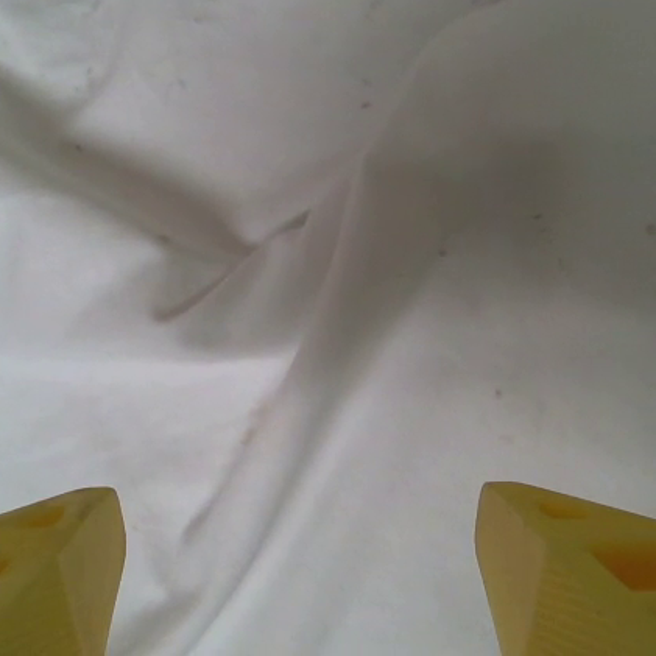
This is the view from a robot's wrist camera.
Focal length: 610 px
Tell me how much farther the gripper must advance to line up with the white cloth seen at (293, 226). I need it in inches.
3.6
